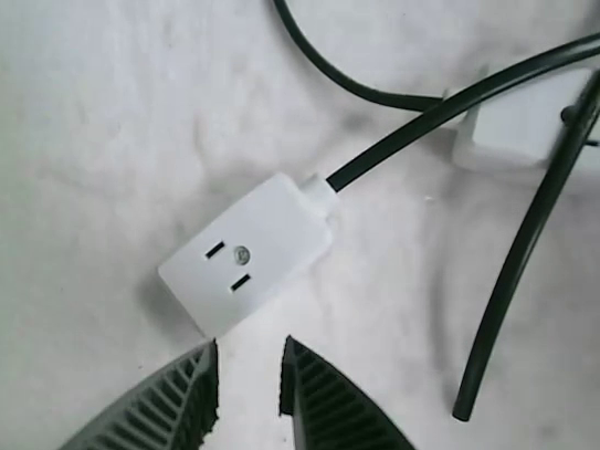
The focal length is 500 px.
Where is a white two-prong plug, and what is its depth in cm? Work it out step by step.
Location: (266, 238)
Endpoints: (183, 306), (330, 187)
Span in the image = sqrt((330 - 183)^2 + (306 - 187)^2) = 189 px
True span ≈ 4.9 cm
Distance from the camera = focal length * true span / span in the image = 500 * 4.9 / 189 = 13.0 cm
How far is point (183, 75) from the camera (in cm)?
14.4
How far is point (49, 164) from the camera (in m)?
0.150
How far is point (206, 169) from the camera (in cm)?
14.6
